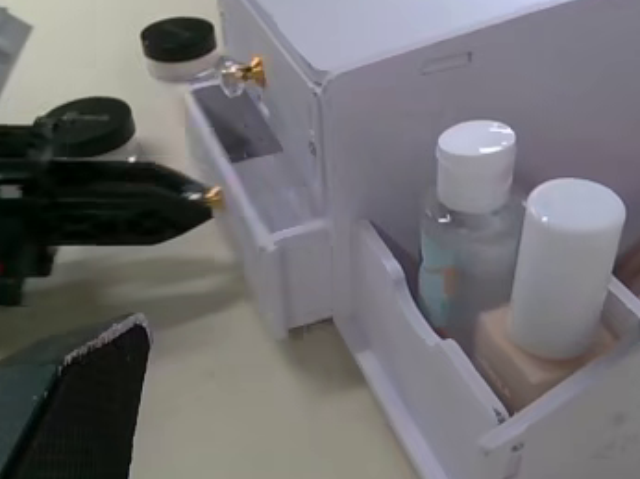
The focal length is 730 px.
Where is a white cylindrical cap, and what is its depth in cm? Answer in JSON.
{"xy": [574, 224], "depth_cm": 17.3}
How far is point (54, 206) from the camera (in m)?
0.299
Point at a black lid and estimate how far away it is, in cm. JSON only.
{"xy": [182, 39], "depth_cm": 50.3}
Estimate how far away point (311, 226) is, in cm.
27.6
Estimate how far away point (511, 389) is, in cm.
20.4
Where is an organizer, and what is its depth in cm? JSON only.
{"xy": [400, 21], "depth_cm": 26.4}
